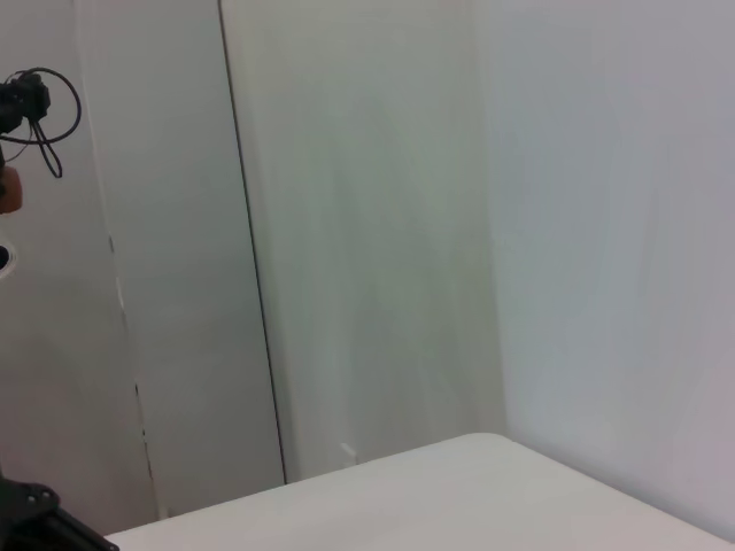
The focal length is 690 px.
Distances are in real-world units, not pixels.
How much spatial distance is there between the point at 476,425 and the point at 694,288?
0.643 m

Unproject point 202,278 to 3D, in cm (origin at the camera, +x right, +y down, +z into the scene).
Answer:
(-47.8, 0.1, 192.6)

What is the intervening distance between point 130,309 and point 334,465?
696mm

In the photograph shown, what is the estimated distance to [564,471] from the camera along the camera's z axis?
25.16 inches

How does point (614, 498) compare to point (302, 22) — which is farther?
point (302, 22)

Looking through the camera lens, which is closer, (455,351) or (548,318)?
(548,318)

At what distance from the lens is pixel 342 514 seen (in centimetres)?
60.4

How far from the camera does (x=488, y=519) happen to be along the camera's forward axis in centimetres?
57.0

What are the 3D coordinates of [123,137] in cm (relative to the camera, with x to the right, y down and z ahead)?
(-65.4, -36.6, 181.9)

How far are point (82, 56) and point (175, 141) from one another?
0.972 ft

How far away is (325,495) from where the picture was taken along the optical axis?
0.647m

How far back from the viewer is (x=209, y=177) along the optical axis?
1.901m

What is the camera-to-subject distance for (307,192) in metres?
1.562

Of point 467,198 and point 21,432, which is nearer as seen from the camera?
point 467,198

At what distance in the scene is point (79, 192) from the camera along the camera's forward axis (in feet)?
5.905

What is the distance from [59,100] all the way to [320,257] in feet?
2.638

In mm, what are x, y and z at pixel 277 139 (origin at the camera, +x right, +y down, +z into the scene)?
(-235, -333, 1669)

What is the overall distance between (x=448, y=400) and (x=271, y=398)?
38.77 inches

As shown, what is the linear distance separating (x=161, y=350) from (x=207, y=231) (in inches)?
13.82

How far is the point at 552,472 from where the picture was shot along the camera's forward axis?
2.099ft

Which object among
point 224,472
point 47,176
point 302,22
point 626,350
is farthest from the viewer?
point 224,472

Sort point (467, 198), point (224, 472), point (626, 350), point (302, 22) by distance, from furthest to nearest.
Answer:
point (224, 472) → point (302, 22) → point (467, 198) → point (626, 350)

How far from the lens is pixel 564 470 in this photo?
0.642 meters
